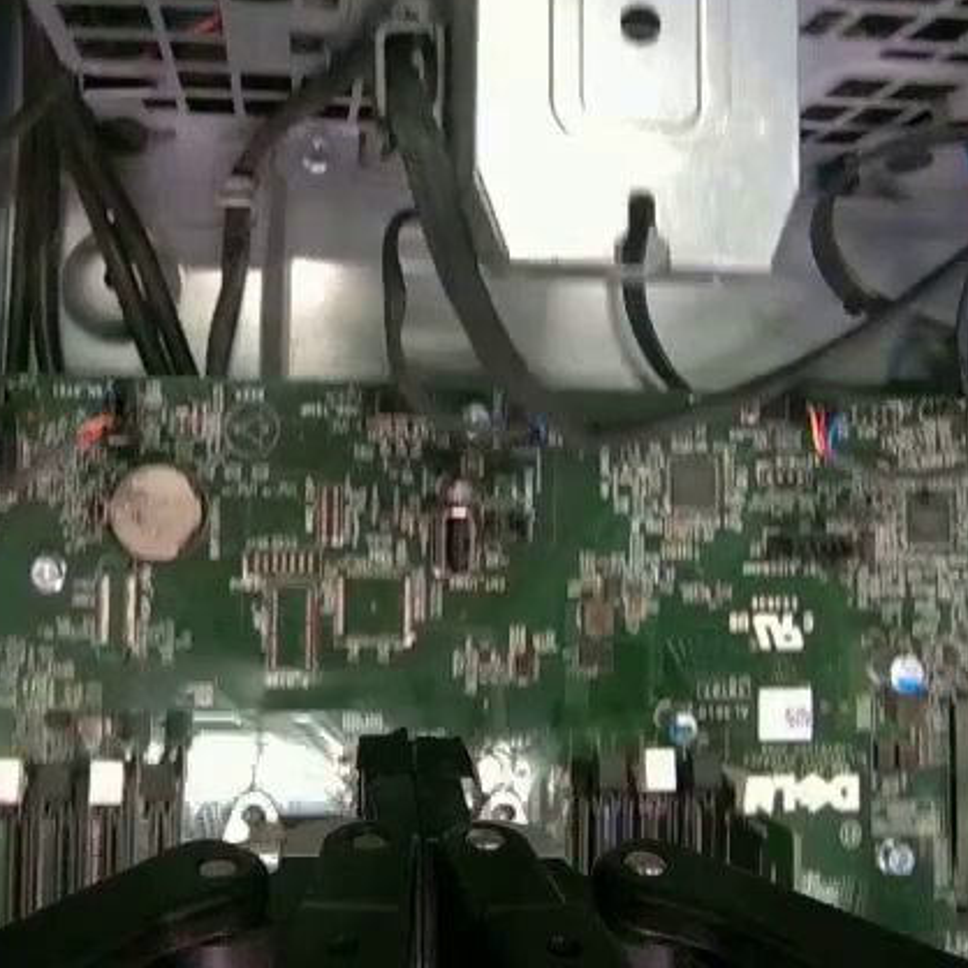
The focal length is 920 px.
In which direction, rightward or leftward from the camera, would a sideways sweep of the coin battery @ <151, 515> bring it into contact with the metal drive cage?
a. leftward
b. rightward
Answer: b
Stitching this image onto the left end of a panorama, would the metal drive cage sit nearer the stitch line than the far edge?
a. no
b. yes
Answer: b
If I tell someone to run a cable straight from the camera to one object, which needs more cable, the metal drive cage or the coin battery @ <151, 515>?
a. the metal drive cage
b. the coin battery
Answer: b
